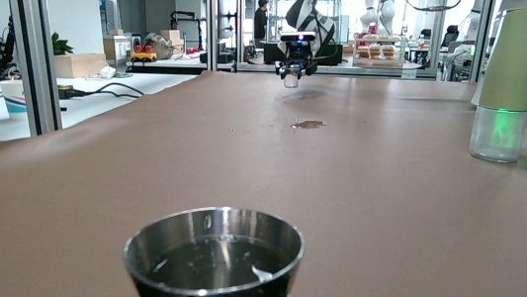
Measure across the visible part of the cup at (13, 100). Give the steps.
True size ≈ 8.8 cm
Edges: (10, 80), (17, 119)
Apparent size = √((17 - 10)² + (119 - 80)²) = 40 px
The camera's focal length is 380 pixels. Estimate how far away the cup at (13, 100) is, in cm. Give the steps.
Distance from the camera = focal length · true size / apparent size = 380 · 8.8 / 40 = 83.6 cm
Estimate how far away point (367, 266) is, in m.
0.328
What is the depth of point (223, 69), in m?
2.413
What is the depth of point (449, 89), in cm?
141.3
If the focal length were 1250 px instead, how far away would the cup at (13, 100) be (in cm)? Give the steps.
Distance from the camera = focal length · true size / apparent size = 1250 · 8.8 / 40 = 275.0 cm
